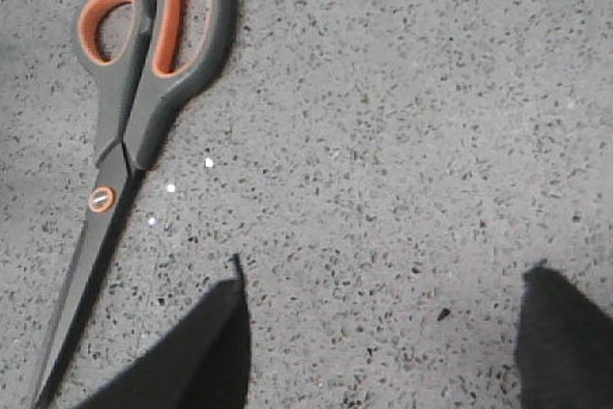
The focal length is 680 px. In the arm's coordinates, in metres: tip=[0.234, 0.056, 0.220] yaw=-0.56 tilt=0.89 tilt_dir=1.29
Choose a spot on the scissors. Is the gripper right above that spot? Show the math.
Scissors: pixel (135, 116)
Where the gripper would land: (512, 399)
Gap right in the image ≈ -0.139 m
Gap up in the image ≈ 0.117 m
Image right, in the arm's axes = (cos(yaw), sin(yaw)) = (cos(-0.56), sin(-0.56)) = (0.847, -0.531)
Image up, in the arm's axes = (-sin(yaw), cos(yaw)) = (0.531, 0.847)
Move = gap right × image right + gap up × image up = -0.139 × (0.847, -0.531) + 0.117 × (0.531, 0.847) = (-0.056, 0.173) m
New position = tip + move = (0.234, 0.056) + (-0.056, 0.173) = (0.178, 0.229) m
Length of the move = √((-0.056)² + 0.173²) = 0.182 m
Lined up (within 0.02 m)? 0.182 ≥ 0.02, so no
